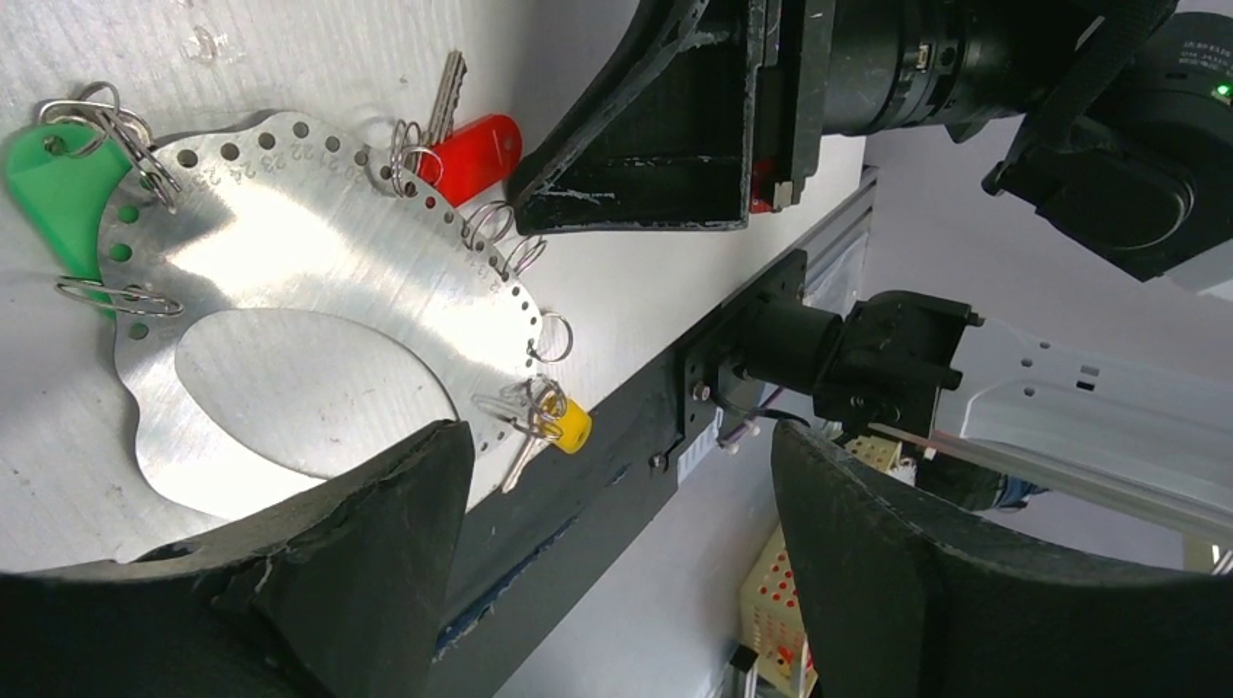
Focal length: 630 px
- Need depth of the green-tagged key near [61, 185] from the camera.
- It's 132 millimetres away.
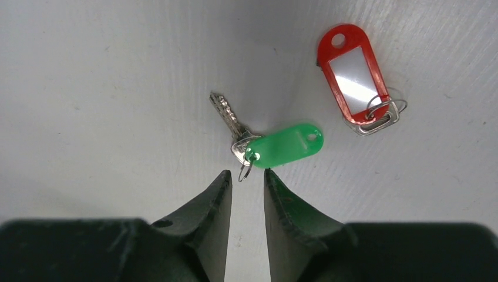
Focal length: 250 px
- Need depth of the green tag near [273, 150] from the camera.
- It's 155 millimetres away.
